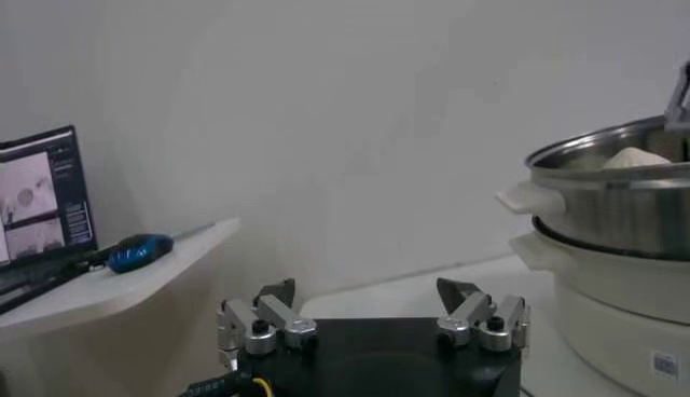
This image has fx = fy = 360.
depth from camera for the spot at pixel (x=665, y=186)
24.8 centimetres

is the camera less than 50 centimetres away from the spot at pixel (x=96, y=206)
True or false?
false

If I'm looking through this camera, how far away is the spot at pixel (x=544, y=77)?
62.2 centimetres

